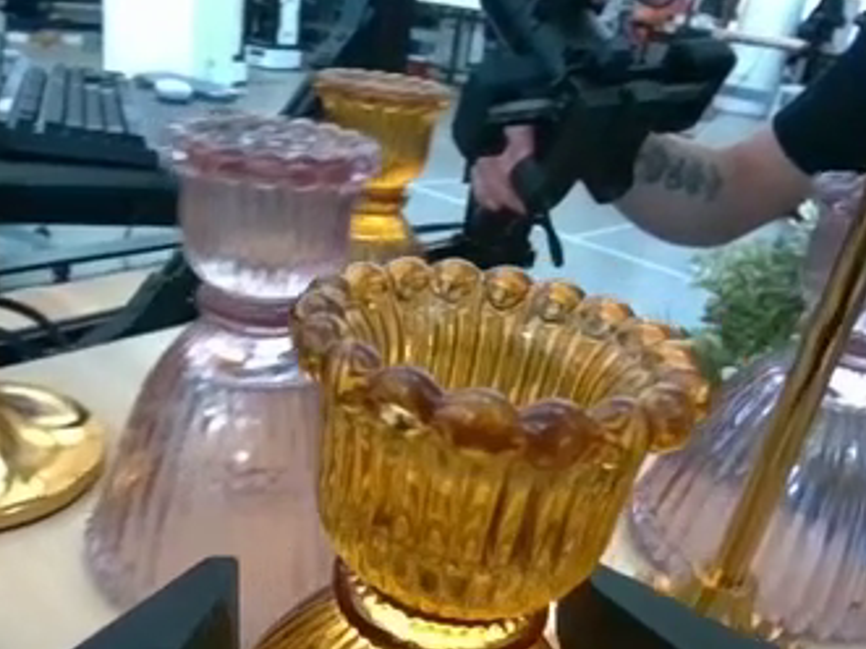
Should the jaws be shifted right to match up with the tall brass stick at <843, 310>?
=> yep
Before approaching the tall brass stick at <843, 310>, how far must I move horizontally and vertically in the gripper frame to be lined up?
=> 6.1 centimeters right and 3.4 centimeters up
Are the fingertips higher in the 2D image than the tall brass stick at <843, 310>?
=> nope
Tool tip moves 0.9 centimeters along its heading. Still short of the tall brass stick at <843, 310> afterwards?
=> yep
